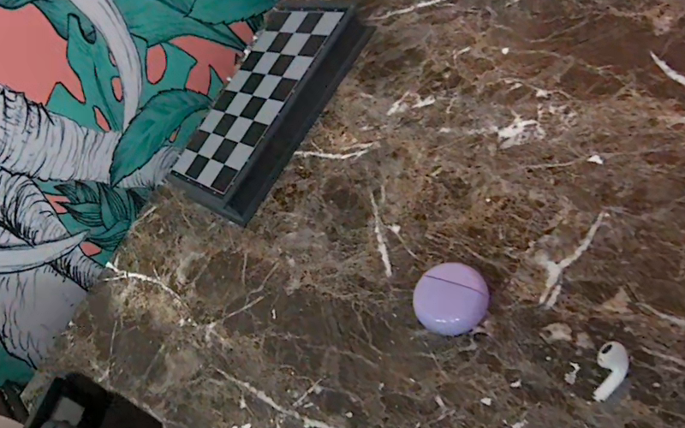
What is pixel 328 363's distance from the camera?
47.3cm

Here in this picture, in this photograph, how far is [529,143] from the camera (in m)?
0.498

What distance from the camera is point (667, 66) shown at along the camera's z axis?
0.480 metres

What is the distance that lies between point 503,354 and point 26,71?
561 millimetres

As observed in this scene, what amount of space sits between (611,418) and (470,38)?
334 mm

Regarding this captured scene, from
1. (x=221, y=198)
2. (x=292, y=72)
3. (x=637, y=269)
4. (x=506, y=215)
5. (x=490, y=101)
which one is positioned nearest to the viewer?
(x=637, y=269)

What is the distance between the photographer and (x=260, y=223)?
59.5 centimetres

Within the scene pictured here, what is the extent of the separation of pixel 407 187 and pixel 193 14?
41.7 cm

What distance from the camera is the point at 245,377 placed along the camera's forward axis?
50.3cm

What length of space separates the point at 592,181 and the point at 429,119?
14.8 centimetres

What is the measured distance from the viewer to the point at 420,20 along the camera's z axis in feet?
2.075

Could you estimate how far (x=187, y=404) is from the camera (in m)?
0.517

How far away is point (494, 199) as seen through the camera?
484 mm

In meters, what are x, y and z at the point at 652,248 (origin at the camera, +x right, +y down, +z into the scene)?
(0.179, 0.021, 0.417)

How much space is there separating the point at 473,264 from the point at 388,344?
0.082 meters

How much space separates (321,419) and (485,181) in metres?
0.215

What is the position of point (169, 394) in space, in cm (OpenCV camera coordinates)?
(-16.8, 16.5, 53.3)

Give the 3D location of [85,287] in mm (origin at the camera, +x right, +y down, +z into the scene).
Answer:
(-352, 96, 731)

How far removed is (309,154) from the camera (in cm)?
61.1

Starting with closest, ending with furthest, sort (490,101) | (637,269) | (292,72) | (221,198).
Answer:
(637,269), (490,101), (221,198), (292,72)

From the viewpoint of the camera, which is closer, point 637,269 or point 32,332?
point 637,269

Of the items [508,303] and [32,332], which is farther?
[32,332]

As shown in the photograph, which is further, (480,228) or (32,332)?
(32,332)
